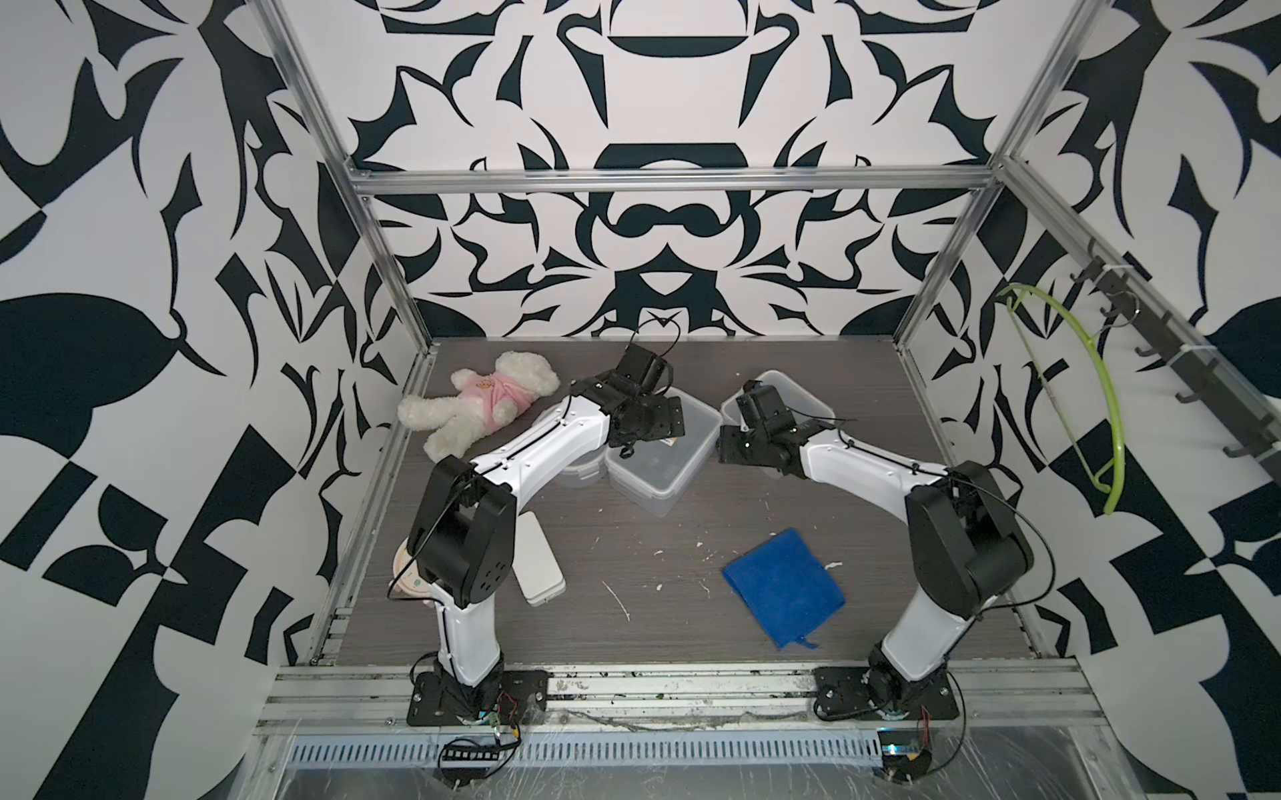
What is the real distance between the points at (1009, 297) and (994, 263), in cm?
10.7
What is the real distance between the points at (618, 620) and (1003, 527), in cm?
57.3
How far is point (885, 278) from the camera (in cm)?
114.0
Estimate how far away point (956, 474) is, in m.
0.512
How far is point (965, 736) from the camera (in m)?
0.717
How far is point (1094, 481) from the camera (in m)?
0.714
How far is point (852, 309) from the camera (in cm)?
121.5
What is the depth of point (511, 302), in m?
1.180
